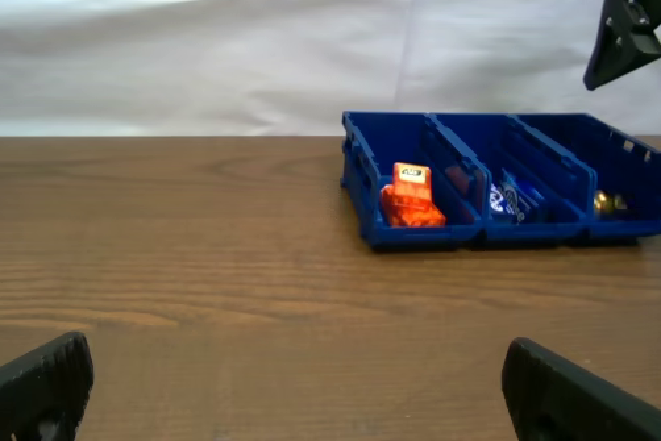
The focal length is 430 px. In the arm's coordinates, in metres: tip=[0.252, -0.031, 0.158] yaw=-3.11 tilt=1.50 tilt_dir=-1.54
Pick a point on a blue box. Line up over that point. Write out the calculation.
Blue box: at (562, 152)
Spot straight below the gripper: below the image
Error right in the image ≈ 0.245 m
Error up in the image ≈ 0.323 m
Image right, in the arm's axes = (cos(yaw), sin(yaw)) = (cos(-3.11), sin(-3.11)) = (-1.000, -0.032)
Image up, in the arm's axes = (-sin(yaw), cos(yaw)) = (0.032, -1.000)
Move = error right × image right + error up × image up = 0.245 × (-1.000, -0.032) + 0.323 × (0.032, -1.000) = (-0.235, -0.331) m
Target = tip + move = (0.252, -0.031) + (-0.235, -0.331) = (0.017, -0.362) m
Length of the move = √((-0.235)² + (-0.331)²) = 0.406 m
Already lined up (within 0.02 m)? 0.406 ≥ 0.02, so no
